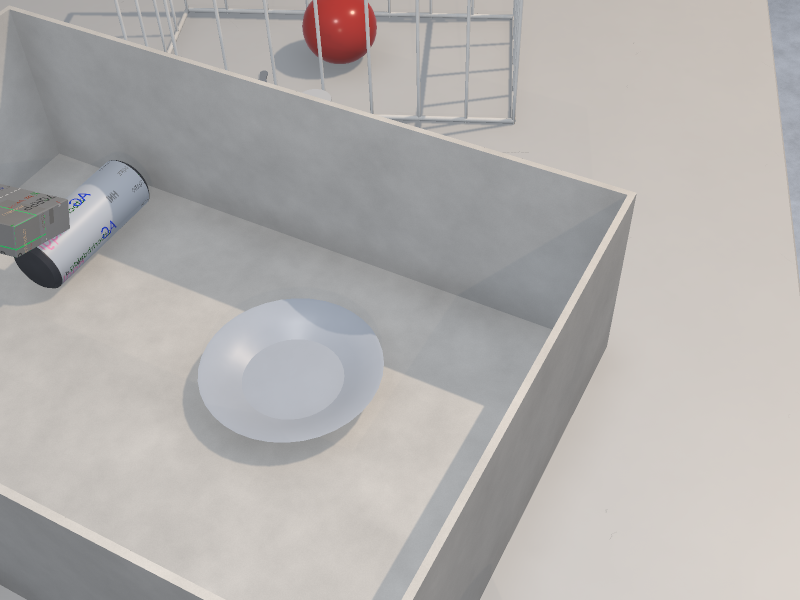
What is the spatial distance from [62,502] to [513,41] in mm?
718

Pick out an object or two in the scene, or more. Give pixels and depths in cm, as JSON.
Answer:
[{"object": "can", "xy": [87, 223], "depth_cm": 89.2}]

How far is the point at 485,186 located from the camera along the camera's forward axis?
77.4 cm

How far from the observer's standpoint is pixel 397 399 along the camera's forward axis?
80.2 cm

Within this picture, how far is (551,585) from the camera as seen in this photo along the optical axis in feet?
2.267

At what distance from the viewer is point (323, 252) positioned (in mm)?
921

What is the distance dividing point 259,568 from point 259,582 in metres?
0.011

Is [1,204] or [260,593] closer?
[260,593]

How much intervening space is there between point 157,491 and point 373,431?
6.69 inches

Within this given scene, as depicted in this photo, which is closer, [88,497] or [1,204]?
[88,497]

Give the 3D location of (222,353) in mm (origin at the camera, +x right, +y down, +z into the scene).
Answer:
(-147, 44, 821)

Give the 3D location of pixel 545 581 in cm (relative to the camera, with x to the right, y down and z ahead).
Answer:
(10.1, 19.6, 69.3)

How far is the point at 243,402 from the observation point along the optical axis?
2.612 feet

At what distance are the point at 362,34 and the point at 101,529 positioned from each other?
2.014 feet

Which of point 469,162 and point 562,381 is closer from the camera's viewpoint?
point 562,381

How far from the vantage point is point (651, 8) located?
3.947 feet

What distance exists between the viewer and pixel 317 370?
0.819 m

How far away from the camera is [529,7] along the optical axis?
1212 millimetres
